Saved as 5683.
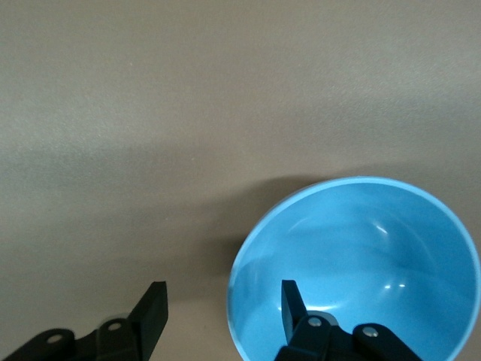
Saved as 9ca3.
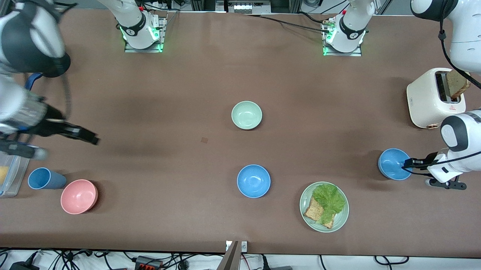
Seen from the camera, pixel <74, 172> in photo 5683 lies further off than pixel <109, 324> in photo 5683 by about 7.9 cm.
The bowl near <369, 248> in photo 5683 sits 19.2 cm from the camera.
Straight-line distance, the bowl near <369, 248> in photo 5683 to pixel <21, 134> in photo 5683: 23.9 cm.
